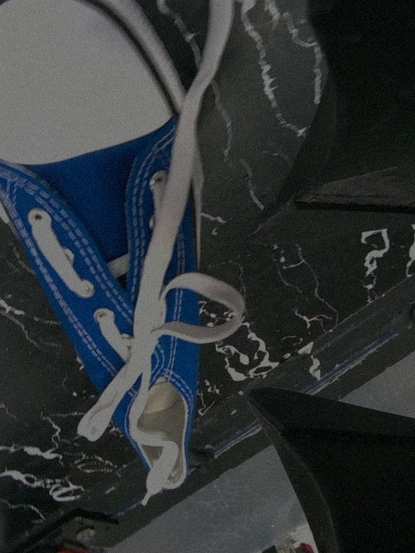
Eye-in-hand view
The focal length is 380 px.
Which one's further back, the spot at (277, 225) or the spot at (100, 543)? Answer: The spot at (100, 543), by depth.
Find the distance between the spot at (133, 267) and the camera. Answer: Somewhere near 16.2 cm.
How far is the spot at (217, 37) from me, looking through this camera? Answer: It's 16.4 cm away.
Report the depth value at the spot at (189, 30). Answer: 16.6 cm, roughly.
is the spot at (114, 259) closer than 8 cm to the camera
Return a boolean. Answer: false
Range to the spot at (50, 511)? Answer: 35.0 cm, roughly.
